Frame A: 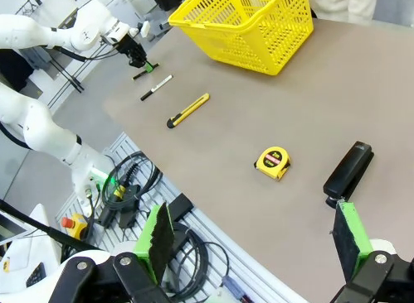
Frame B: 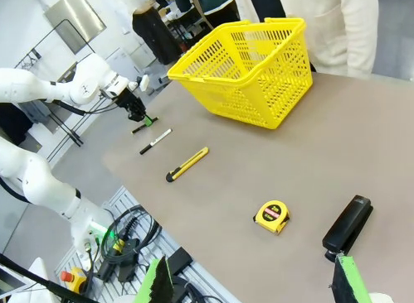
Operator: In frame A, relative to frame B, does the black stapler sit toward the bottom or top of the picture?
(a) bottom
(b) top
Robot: b
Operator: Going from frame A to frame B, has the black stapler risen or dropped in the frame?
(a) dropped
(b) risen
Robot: a
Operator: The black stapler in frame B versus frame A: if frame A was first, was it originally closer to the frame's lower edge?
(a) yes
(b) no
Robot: b
